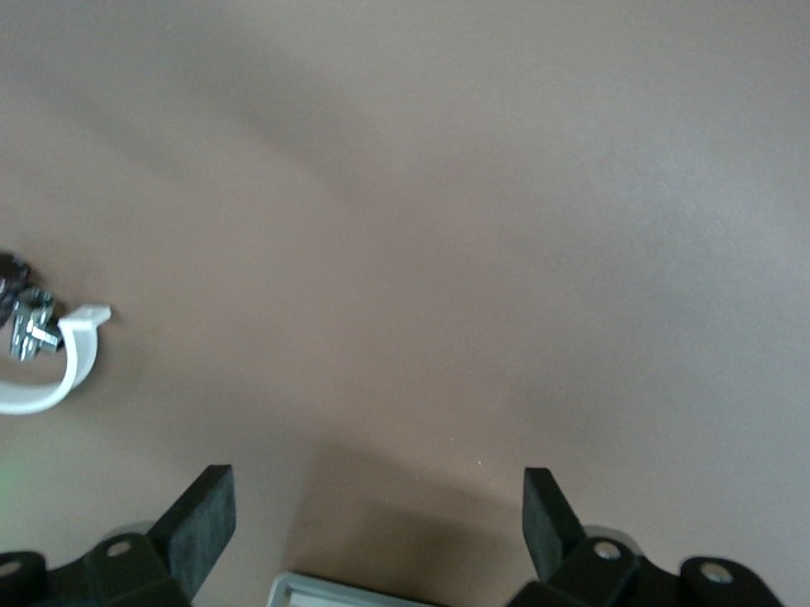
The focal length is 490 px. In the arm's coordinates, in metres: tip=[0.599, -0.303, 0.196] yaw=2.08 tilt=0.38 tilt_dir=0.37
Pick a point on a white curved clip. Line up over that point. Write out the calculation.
White curved clip: at (20, 398)
Where the gripper would land: (409, 269)
Gap right in the image ≈ -0.329 m
Gap up in the image ≈ -0.117 m
Image right, in the arm's axes = (cos(yaw), sin(yaw)) = (cos(2.08), sin(2.08)) = (-0.487, 0.873)
Image up, in the arm's axes = (-sin(yaw), cos(yaw)) = (-0.873, -0.487)
Move = gap right × image right + gap up × image up = -0.329 × (-0.487, 0.873) + (-0.117) × (-0.873, -0.487) = (0.262, -0.230) m
Target = tip + move = (0.599, -0.303) + (0.262, -0.230) = (0.861, -0.533) m
Distance to move = √(0.262² + (-0.230)²) = 0.349 m
Lined up to begin with (within 0.02 m)? 0.349 ≥ 0.02, so no
